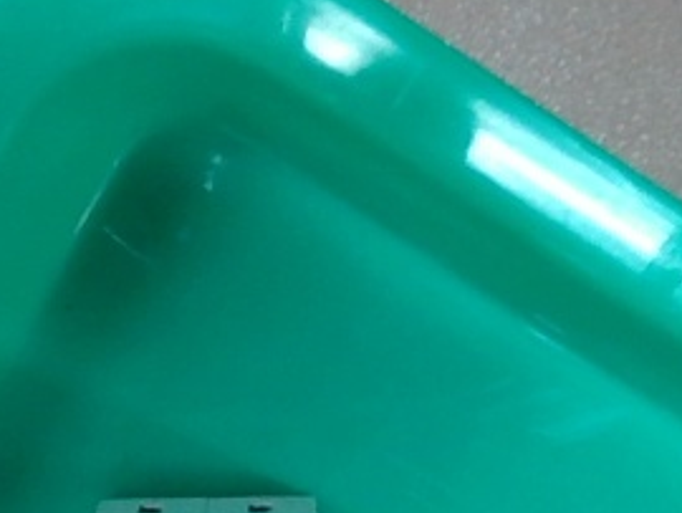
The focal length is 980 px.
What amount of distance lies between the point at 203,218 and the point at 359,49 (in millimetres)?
40

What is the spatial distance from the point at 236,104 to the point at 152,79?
12 millimetres

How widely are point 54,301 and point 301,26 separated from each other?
0.060 meters

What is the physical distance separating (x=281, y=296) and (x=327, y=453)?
0.027 m

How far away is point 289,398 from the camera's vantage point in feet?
0.512

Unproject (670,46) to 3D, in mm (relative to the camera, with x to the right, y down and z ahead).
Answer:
(48, -30, 152)

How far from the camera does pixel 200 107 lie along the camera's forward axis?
0.142 metres

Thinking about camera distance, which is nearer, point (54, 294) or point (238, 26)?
point (238, 26)

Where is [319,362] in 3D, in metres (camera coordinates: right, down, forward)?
(-0.004, 0.017, 0.155)

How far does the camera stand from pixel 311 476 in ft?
0.519

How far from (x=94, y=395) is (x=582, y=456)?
0.262 ft

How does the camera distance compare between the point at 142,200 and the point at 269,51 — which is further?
the point at 142,200

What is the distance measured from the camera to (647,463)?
16.0cm

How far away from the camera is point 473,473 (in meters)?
0.159

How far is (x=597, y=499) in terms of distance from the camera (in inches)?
6.32

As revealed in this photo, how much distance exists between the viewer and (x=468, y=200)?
0.132 meters

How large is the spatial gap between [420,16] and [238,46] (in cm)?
3.5

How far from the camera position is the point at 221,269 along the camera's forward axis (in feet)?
0.501

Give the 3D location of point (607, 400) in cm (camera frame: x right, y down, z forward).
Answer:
(4.2, 2.3, 15.8)

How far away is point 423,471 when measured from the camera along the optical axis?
159 millimetres
